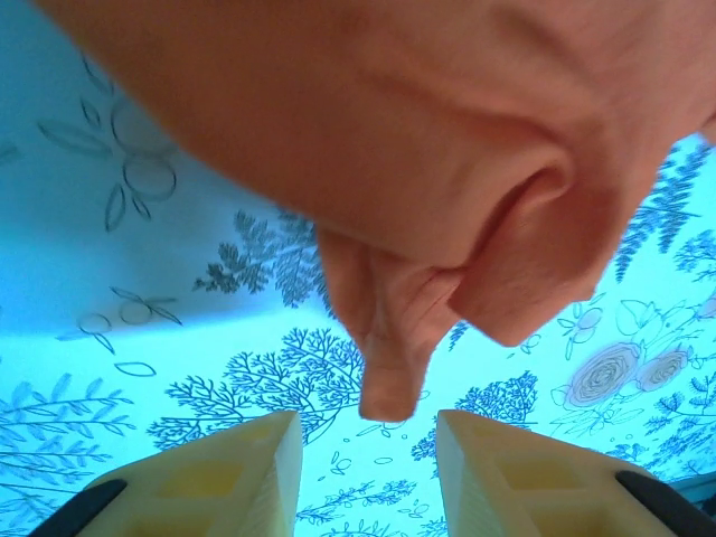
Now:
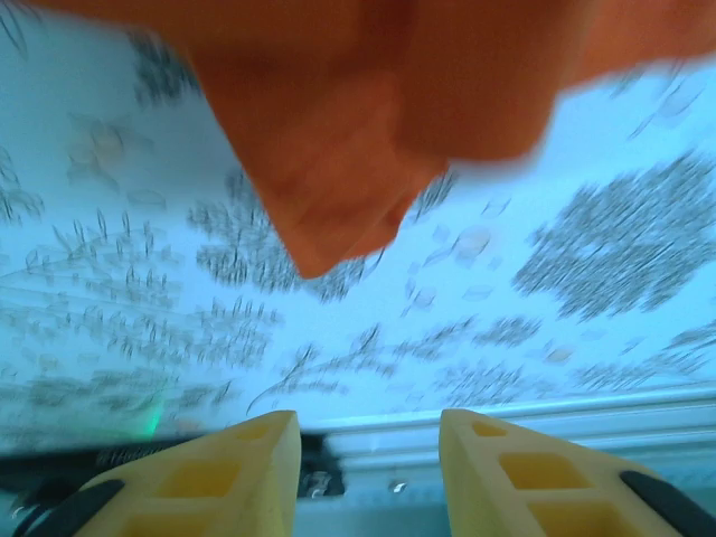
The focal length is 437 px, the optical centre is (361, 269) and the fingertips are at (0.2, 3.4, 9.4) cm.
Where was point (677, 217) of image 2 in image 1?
[518, 406]
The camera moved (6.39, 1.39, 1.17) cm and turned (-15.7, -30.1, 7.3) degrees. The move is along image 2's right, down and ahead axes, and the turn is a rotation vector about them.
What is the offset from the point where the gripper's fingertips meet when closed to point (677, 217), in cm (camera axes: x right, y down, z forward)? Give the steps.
Match in image 1: (518, 406)
Lens distortion: small
Without the rotation = (518, 406) rotated by (15.7, 30.1, -7.3) degrees = (876, 264)
Disparity in x = 876 - 677 = 199 px
Pixels from centre = 876 - 361 = 515 px
Depth = (focal length * move right - pixels from centre * move ahead) / disparity = (437 * 6.39 - 515 * 1.17) / 199 = (2792.43 - 602.55) / 199 = 2189.88 / 199 = 11.0 cm
Right of the camera = (x - centre x) * depth / focal length = (677 - 361) * 11.0 / 437 = 8.0 cm
Down from the camera = (y - centre y) * depth / focal length = (217 - 269) * 11.0 / 437 = -1.3 cm
From the fingertips = (right, down, depth) - fingertips = (8.0, -1.3, 11.0) - (0.2, 3.4, 9.4) = (7.8, -4.7, 1.6) cm
Would closing now pinch that exact spot? no
